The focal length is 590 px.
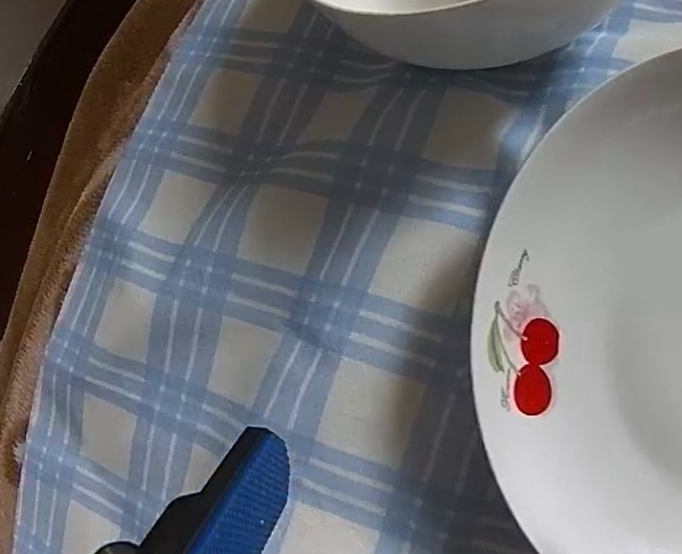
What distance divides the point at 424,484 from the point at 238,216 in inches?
4.57

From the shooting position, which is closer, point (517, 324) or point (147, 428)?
point (517, 324)

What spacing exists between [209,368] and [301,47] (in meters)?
0.14

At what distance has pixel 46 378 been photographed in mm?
245

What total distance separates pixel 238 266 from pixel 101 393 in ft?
0.28

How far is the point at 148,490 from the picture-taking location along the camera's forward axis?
0.713ft

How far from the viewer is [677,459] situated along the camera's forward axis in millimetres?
151

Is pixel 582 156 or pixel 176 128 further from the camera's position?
pixel 176 128

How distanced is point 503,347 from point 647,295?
51 millimetres

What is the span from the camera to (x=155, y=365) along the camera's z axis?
22.4 cm

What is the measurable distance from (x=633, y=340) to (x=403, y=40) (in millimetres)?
115

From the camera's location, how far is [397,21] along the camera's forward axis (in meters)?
0.15

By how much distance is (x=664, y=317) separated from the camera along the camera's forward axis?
160mm

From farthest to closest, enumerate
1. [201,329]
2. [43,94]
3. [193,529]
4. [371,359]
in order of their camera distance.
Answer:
[43,94]
[201,329]
[371,359]
[193,529]

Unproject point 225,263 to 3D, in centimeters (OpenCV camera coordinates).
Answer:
(-4.4, -0.5, 21.9)

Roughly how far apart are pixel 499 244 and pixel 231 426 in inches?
4.53

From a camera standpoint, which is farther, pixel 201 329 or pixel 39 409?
pixel 39 409

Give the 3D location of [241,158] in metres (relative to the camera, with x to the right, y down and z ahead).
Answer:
(-0.041, -0.047, 0.234)

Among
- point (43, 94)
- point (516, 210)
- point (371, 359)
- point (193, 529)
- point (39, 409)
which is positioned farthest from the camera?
point (43, 94)

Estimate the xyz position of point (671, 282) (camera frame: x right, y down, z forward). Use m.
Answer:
(0.100, 0.002, 0.160)

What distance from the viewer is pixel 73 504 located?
230 millimetres

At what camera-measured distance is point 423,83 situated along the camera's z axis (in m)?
0.21

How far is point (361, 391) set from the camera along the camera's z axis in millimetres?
187
